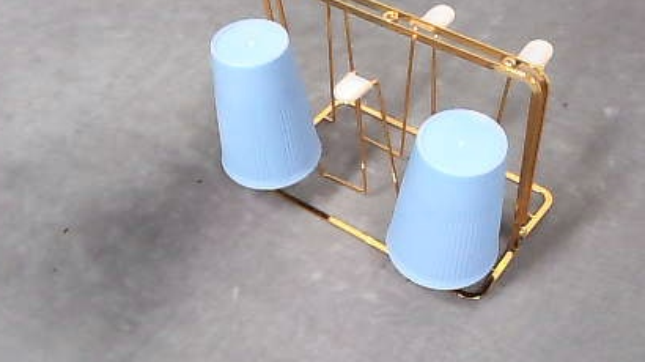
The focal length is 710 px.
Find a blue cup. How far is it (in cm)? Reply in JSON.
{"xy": [269, 137], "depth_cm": 51.5}
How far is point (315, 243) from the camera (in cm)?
58.3
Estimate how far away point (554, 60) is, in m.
0.679
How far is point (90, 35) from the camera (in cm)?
75.5
